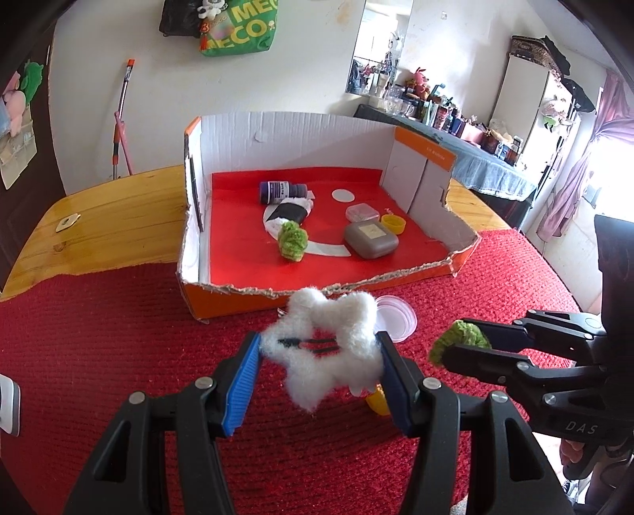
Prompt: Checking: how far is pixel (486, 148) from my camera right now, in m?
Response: It's roughly 1.137 m from the lens.

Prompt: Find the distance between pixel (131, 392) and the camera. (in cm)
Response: I'd say 11.7 cm.

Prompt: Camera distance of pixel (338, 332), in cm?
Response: 11.4 cm, roughly.

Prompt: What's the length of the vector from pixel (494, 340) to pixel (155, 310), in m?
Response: Around 0.253 m, point to point.

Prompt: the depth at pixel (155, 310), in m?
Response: It's roughly 0.166 m from the lens.

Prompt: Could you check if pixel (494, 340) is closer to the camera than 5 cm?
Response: No

